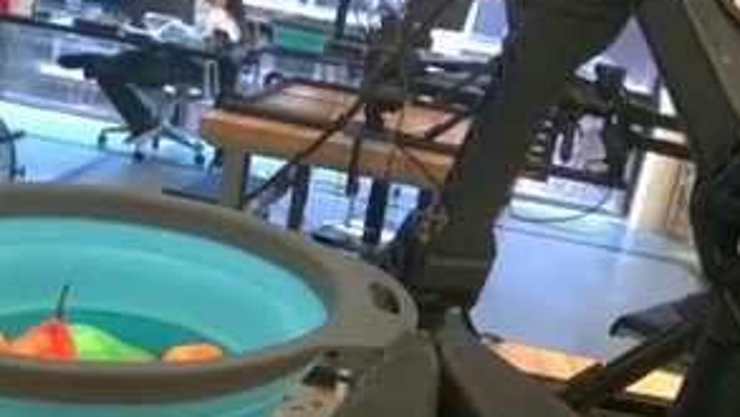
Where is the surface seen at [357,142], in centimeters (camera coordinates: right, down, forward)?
(-2.8, -14.3, 179.6)

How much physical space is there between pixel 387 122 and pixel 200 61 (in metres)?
1.928

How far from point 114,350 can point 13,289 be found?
58 millimetres

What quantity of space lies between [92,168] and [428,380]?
3.599m

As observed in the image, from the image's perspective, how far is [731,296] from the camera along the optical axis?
1.156ft

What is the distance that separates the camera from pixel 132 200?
0.410 meters

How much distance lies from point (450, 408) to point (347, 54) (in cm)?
237.8

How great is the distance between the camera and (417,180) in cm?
175.9

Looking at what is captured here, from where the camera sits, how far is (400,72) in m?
1.815

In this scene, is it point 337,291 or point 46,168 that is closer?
point 337,291

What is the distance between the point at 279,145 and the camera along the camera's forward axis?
186.0 centimetres

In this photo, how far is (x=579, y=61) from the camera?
0.562 meters

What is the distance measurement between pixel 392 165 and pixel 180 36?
7.023ft

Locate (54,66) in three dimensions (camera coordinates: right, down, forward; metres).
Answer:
(-1.482, -0.663, 3.839)

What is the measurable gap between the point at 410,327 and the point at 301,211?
2.523m

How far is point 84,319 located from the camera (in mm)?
389

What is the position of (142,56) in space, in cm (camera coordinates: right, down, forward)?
(-99.9, -66.5, 360.2)

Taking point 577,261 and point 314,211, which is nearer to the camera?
point 314,211

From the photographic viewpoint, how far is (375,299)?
0.341m

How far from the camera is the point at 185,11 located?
3.700 metres

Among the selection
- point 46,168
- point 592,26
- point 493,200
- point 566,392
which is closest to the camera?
point 592,26

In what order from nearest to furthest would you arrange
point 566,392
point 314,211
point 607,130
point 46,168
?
point 566,392, point 607,130, point 314,211, point 46,168

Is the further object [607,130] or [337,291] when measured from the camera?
[607,130]
